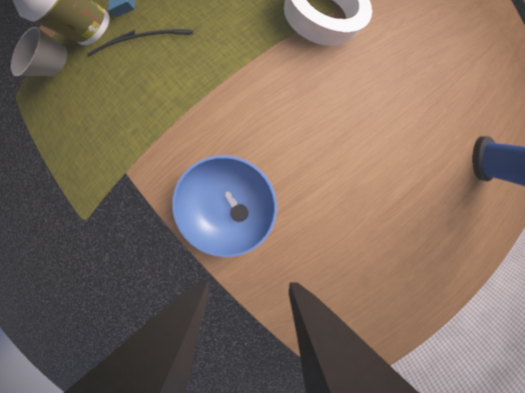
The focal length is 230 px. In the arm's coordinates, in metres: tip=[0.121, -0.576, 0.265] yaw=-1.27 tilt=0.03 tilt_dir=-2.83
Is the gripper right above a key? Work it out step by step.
Key: at (237, 208)
Spot straight below the gripper: (250, 203)
Gap right in the picture ≈ -0.017 m
Gap up in the picture ≈ -0.006 m
Picture right, in the arm's axes = (cos(yaw), sin(yaw)) = (cos(-1.27), sin(-1.27)) = (0.296, -0.955)
Picture up, in the arm's axes = (-sin(yaw), cos(yaw)) = (0.955, 0.296)
Move = gap right * picture right + gap up * picture up = -0.017 * (0.296, -0.955) + (-0.006) * (0.955, 0.296) = (-0.011, 0.014) m
New position = tip + move = (0.121, -0.576) + (-0.011, 0.014) = (0.110, -0.562) m
Length of the move = sqrt((-0.011)^2 + 0.014^2) = 0.018 m
Lined up (within 0.02 m)? 0.018 < 0.02, so yes
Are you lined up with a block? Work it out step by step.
Block: at (121, 3)
Spot straight below the gripper: (250, 203)
Gap right in the picture ≈ -0.189 m
Gap up in the picture ≈ 0.303 m
Picture right, in the arm's axes = (cos(yaw), sin(yaw)) = (cos(-1.27), sin(-1.27)) = (0.296, -0.955)
Picture up, in the arm's axes = (-sin(yaw), cos(yaw)) = (0.955, 0.296)
Move = gap right * picture right + gap up * picture up = -0.189 * (0.296, -0.955) + 0.303 * (0.955, 0.296) = (0.233, 0.270) m
New position = tip + move = (0.121, -0.576) + (0.233, 0.270) = (0.354, -0.306) m
Length of the move = sqrt(0.233^2 + 0.270^2) = 0.357 m
Lined up (within 0.02 m)? 0.357 >= 0.02, so no
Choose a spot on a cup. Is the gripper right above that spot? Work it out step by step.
Cup: at (44, 59)
Spot straight below the gripper: (250, 203)
Gap right in the picture ≈ -0.312 m
Gap up in the picture ≈ 0.234 m
Picture right, in the arm's axes = (cos(yaw), sin(yaw)) = (cos(-1.27), sin(-1.27)) = (0.296, -0.955)
Picture up, in the arm's axes = (-sin(yaw), cos(yaw)) = (0.955, 0.296)
Move = gap right * picture right + gap up * picture up = -0.312 * (0.296, -0.955) + 0.234 * (0.955, 0.296) = (0.131, 0.367) m
New position = tip + move = (0.121, -0.576) + (0.131, 0.367) = (0.252, -0.209) m
Length of the move = sqrt(0.131^2 + 0.367^2) = 0.390 m
Lined up (within 0.02 m)? 0.390 >= 0.02, so no
